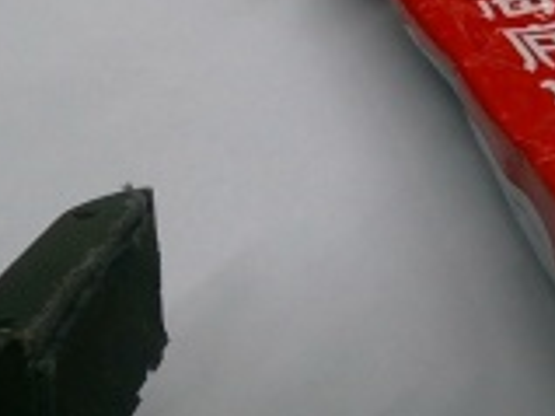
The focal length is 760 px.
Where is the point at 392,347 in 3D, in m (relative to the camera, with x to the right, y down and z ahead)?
(0.022, 0.027, 0.144)

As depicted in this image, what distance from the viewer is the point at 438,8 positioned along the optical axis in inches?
6.36

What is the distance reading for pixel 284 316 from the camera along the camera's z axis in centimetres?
15.3

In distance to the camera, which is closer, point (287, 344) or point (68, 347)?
point (68, 347)

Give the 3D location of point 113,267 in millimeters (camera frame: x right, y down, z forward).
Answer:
(-18, 6, 85)

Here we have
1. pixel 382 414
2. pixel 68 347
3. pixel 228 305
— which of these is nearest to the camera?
pixel 68 347

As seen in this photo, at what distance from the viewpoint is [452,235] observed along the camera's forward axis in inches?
6.21

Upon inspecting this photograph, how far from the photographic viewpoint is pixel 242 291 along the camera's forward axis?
0.16 metres

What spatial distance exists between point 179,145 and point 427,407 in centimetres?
9.0

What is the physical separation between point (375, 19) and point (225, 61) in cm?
4.3

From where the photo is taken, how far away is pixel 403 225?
0.16 metres

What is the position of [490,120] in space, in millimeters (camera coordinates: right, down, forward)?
(39, -16, 135)

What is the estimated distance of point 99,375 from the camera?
8.0 cm

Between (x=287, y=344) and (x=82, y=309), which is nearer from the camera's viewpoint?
(x=82, y=309)

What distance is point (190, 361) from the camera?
15.1 cm

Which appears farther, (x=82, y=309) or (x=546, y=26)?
(x=546, y=26)

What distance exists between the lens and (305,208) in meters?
0.17

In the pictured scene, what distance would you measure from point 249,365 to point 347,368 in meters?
0.02

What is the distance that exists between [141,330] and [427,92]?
0.380 feet

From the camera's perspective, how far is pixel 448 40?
153 millimetres

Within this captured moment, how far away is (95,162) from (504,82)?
10.1 cm

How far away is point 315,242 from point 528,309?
0.05 meters

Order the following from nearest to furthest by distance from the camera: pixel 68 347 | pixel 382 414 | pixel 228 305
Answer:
pixel 68 347 → pixel 382 414 → pixel 228 305
